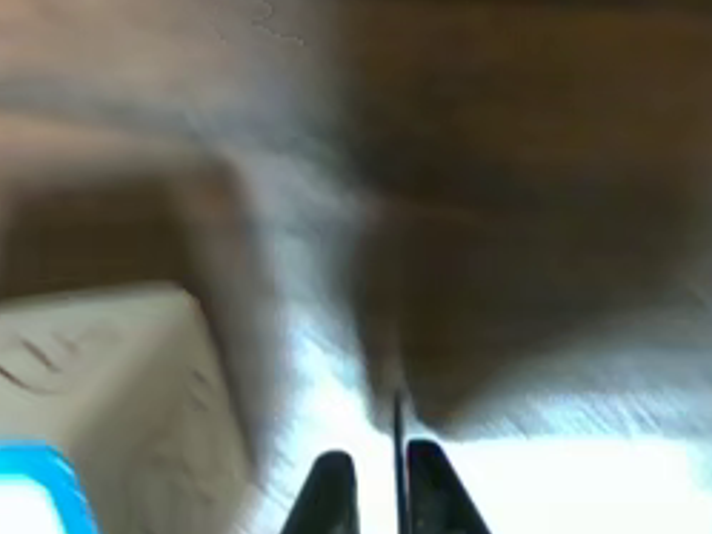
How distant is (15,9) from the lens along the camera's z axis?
0.318 feet

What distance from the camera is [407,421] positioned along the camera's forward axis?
10.7 cm

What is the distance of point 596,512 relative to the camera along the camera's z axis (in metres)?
0.106

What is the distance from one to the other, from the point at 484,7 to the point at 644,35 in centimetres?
1.5

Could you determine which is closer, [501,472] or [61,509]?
[61,509]

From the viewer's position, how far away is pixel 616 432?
0.102m

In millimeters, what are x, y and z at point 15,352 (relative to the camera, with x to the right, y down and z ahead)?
(-36, 9, 100)

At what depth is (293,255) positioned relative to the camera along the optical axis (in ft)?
0.333

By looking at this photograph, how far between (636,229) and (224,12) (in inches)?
1.83

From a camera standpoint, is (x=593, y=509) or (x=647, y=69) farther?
(x=593, y=509)

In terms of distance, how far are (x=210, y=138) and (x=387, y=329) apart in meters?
0.028

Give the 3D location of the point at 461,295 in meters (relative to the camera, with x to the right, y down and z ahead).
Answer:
(0.011, 0.003, 0.099)

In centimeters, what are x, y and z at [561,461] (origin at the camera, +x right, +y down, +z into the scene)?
(2.3, 2.1, 10.5)

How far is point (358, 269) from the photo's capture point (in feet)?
0.330

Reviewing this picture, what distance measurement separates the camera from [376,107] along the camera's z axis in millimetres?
92

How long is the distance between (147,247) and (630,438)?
0.057 m

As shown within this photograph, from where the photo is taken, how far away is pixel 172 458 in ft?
0.321

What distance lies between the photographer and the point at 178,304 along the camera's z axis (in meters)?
0.105

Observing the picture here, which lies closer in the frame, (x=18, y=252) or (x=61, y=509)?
(x=61, y=509)

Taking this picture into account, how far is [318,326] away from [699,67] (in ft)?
0.158
